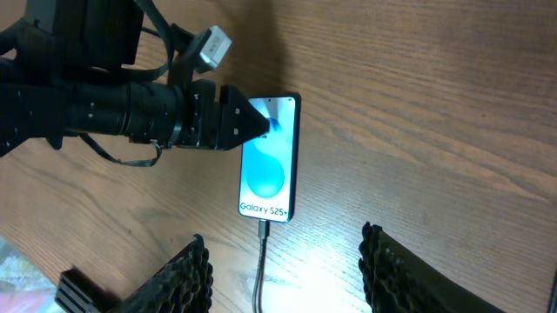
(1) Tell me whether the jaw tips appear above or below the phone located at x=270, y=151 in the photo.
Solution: Below.
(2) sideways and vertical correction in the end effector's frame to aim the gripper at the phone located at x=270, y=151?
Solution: 0.4 in left, then 2.9 in down.
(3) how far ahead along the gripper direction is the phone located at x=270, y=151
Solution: 10.1 in.
